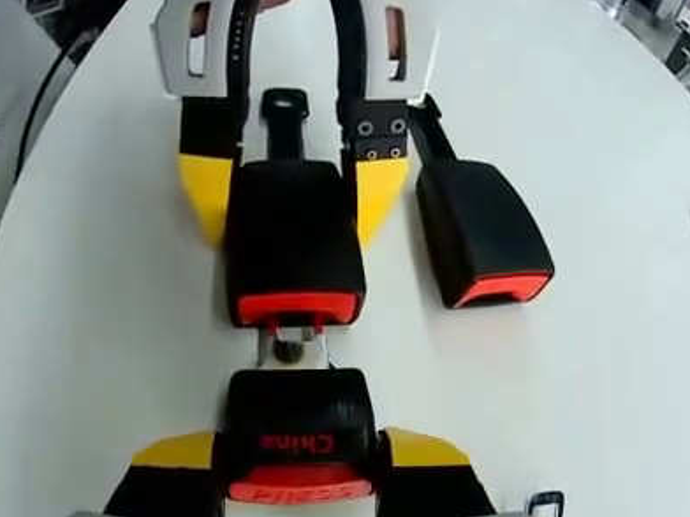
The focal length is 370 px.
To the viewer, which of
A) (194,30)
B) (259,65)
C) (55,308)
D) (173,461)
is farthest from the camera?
(259,65)

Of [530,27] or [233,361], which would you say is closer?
[233,361]

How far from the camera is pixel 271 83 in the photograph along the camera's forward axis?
0.773ft

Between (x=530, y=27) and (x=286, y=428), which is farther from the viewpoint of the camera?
(x=530, y=27)

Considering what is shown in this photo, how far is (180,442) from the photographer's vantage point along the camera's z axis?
0.287ft

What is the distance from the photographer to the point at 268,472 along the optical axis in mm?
101

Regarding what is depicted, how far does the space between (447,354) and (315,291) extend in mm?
69

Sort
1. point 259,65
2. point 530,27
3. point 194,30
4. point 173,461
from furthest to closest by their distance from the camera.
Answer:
point 530,27
point 259,65
point 194,30
point 173,461

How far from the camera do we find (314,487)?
0.334 feet

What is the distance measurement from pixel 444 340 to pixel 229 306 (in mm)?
93

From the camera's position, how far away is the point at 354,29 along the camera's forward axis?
11.2 centimetres

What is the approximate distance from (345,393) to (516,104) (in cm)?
28.4

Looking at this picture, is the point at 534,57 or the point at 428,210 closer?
the point at 428,210

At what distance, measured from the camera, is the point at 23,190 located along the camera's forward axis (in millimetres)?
160

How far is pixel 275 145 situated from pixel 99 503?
18.9cm

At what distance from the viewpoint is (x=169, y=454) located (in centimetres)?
8.1

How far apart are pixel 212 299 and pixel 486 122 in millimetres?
229

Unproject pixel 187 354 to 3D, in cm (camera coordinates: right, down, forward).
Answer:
(-6.2, 3.8, 13.6)

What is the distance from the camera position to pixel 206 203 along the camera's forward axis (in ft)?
0.45

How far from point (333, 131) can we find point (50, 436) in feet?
0.72

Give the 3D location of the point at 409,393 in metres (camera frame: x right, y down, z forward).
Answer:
(0.027, 0.054, 0.144)

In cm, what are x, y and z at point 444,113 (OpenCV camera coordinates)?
(7.4, -10.4, 24.9)

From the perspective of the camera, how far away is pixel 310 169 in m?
0.16
